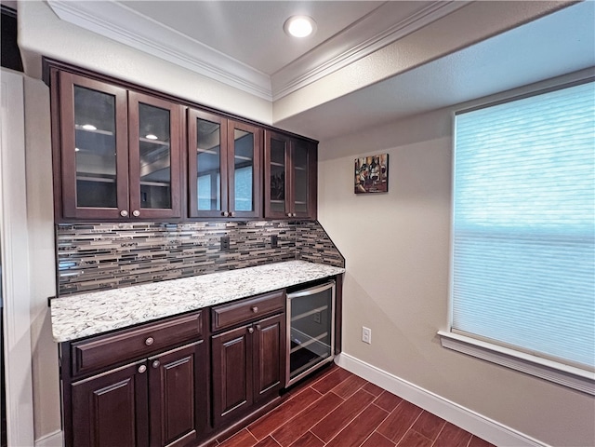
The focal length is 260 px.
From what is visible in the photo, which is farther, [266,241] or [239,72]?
[266,241]

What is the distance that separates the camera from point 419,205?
6.42 feet

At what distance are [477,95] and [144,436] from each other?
2.75m

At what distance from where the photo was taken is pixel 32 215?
1.47 meters

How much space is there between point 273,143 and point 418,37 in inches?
51.4

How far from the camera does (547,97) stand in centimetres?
145

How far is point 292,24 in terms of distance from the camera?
143 cm

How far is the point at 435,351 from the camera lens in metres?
1.89

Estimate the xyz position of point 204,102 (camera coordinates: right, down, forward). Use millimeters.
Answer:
(-653, -841, 1792)

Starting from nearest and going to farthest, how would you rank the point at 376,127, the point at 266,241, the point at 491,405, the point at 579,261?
1. the point at 579,261
2. the point at 491,405
3. the point at 376,127
4. the point at 266,241

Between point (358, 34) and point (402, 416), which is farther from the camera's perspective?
point (402, 416)

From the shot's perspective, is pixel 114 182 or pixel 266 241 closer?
pixel 114 182

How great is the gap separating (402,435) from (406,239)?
133 cm

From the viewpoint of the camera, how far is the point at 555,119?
4.70 feet

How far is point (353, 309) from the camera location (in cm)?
241

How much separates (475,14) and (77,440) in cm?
259

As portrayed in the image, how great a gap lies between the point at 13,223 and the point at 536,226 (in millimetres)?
2970

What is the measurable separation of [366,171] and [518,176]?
1032mm

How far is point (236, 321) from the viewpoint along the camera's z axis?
168cm

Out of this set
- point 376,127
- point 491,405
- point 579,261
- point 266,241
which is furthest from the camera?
point 266,241

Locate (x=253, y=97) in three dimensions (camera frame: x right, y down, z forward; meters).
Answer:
(-0.35, -1.01, 2.05)

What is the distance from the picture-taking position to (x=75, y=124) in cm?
136

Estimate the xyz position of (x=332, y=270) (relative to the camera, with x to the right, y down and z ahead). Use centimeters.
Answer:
(32, 44, 238)
